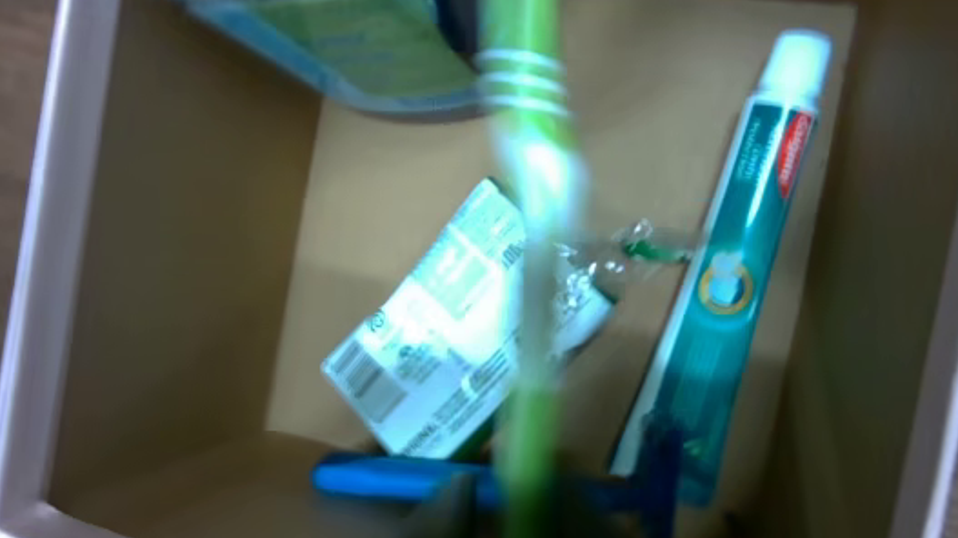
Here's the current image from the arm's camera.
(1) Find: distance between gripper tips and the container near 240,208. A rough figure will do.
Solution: 14 centimetres
